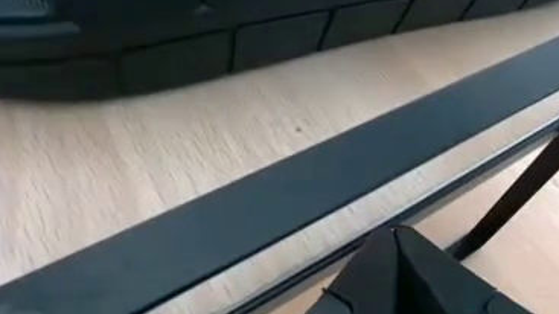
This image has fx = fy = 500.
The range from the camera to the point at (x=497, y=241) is 29.5 centimetres.
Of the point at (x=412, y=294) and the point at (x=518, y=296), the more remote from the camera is the point at (x=518, y=296).
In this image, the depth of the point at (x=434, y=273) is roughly 7.9 centimetres.
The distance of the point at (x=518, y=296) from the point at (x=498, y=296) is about 24.1 centimetres.
